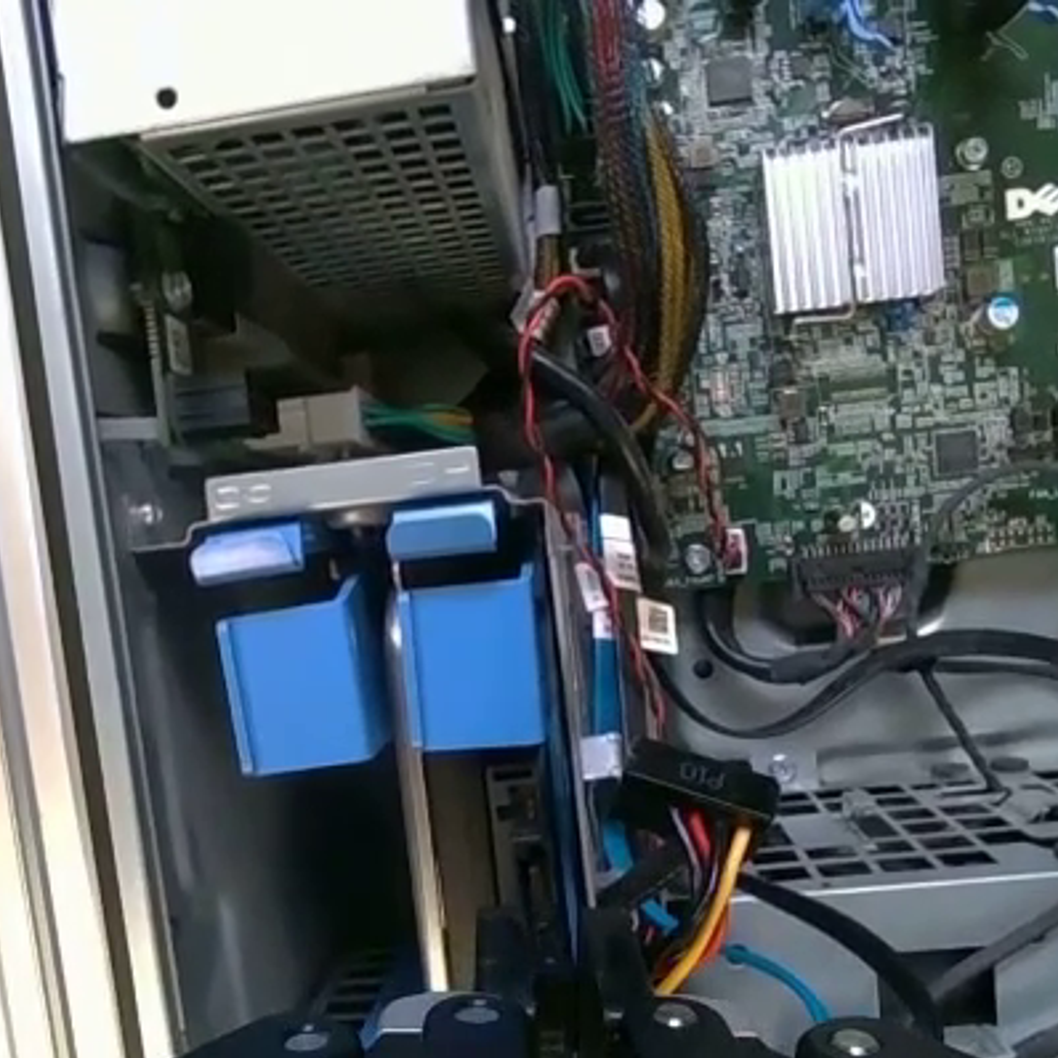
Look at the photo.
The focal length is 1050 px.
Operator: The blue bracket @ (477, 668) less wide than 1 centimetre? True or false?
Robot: False
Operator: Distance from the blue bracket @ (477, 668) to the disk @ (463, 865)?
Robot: 34 millimetres
